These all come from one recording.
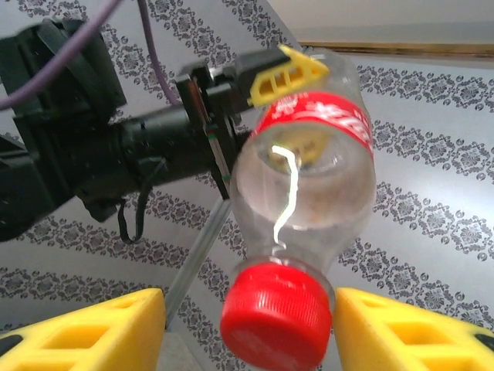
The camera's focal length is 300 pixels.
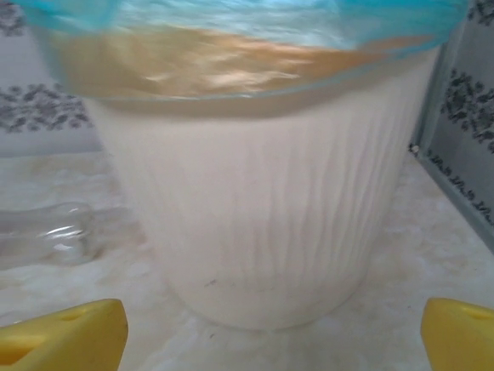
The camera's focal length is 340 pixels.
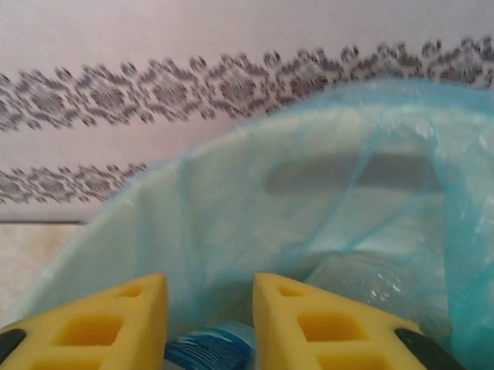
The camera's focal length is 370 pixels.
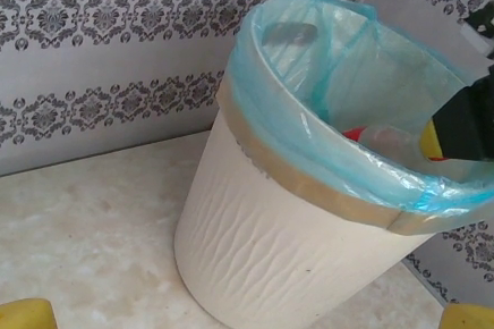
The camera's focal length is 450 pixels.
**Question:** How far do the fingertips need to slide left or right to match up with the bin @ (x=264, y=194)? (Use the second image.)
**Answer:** left 0.004 m

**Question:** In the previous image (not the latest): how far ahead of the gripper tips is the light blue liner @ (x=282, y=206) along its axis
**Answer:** 0.092 m

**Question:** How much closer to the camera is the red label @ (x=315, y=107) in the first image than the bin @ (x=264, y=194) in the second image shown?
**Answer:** 0.031 m

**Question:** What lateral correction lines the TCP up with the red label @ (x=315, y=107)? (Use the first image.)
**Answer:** right 0.031 m

